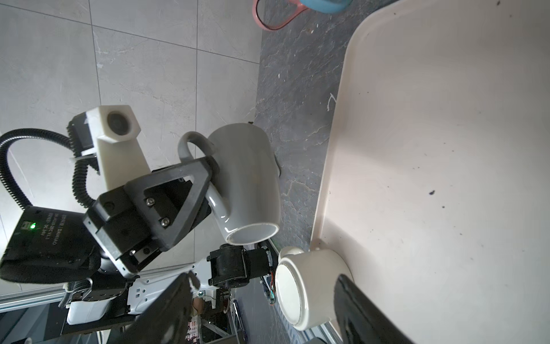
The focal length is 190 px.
- the point at (x=51, y=105) or the point at (x=396, y=155) nearer camera: the point at (x=396, y=155)
- the cream mug near (x=310, y=285) or the point at (x=84, y=79) nearer camera: the cream mug near (x=310, y=285)
- the point at (x=47, y=71) or the point at (x=485, y=127) nearer camera: the point at (x=485, y=127)
